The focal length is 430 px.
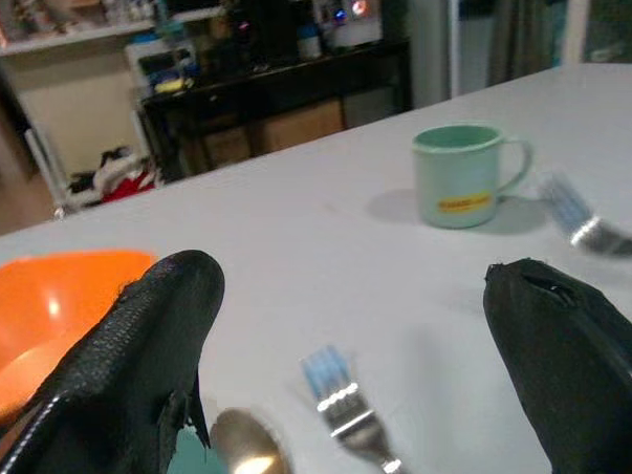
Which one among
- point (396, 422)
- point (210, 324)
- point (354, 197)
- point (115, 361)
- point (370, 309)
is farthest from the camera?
point (354, 197)

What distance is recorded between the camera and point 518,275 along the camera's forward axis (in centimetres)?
8.7

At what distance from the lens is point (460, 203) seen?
387 millimetres

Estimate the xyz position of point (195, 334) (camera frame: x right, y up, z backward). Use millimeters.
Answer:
(-24, -19, -84)

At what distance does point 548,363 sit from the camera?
0.08m

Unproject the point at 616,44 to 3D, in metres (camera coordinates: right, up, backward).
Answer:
(0.823, 0.527, -1.156)

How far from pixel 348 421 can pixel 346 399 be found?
0.57 inches

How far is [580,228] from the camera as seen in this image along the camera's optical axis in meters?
0.34

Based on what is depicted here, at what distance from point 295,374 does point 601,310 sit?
0.23m

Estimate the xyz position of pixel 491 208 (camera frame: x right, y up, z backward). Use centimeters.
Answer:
(16.5, 2.7, -40.0)

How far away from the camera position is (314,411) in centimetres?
25.0

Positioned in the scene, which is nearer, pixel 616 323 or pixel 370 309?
pixel 616 323

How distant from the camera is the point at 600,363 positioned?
0.06 m

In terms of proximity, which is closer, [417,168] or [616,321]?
[616,321]

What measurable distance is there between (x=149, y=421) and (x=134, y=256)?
0.30 metres

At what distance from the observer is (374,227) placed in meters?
0.44

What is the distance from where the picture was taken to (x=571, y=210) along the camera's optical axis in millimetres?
345

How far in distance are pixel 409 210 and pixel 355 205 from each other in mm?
65

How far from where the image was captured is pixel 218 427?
0.789ft

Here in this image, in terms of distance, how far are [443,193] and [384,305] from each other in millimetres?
126

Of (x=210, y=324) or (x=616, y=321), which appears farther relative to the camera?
(x=210, y=324)

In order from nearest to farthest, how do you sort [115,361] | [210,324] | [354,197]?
1. [115,361]
2. [210,324]
3. [354,197]
